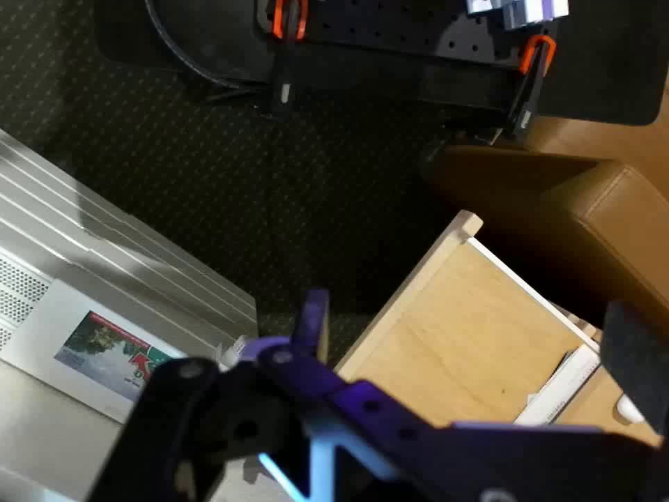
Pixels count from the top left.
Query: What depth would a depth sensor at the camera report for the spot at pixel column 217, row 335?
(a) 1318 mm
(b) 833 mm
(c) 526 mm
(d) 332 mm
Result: (b)
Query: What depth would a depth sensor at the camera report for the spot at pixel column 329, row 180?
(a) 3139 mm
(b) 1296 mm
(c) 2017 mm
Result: (b)
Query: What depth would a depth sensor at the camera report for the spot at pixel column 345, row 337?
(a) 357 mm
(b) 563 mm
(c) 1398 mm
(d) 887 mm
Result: (c)
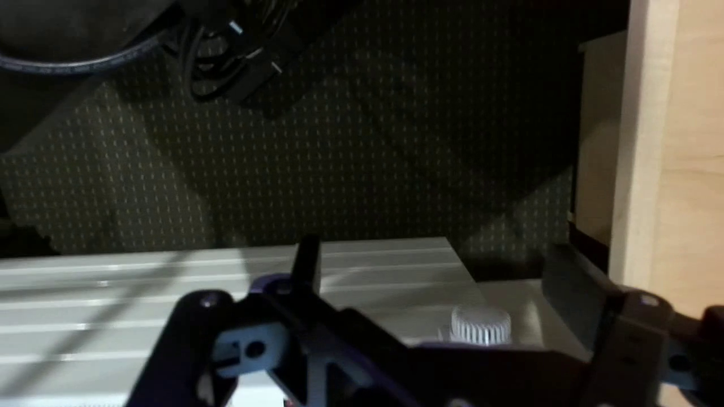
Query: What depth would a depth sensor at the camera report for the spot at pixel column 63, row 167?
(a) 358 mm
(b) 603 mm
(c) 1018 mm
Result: (c)
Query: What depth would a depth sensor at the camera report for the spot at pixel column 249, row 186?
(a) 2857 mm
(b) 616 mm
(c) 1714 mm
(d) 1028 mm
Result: (d)
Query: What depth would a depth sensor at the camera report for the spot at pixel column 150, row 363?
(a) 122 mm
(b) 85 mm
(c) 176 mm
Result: (b)
